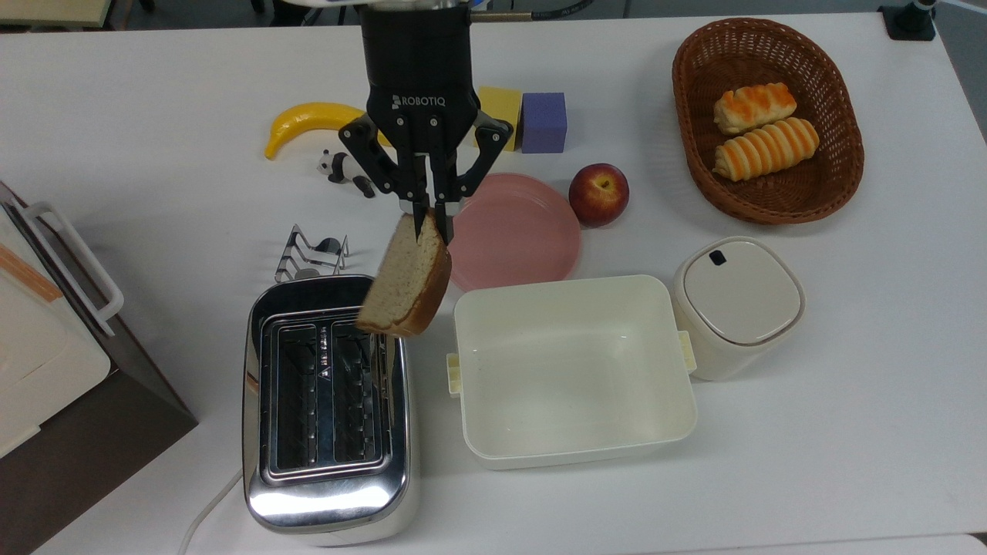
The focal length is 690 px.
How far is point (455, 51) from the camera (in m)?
0.461
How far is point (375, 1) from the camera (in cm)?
45.3
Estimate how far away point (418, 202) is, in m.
0.531
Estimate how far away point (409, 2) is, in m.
0.442
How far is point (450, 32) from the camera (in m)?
0.454
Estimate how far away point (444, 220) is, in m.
0.533
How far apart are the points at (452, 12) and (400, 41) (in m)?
0.054
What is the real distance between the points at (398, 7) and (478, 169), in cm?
12.4
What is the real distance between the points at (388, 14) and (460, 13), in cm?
5.5
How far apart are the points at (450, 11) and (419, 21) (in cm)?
4.7
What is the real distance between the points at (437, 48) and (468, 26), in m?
0.037
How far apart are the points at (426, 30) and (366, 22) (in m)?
0.044
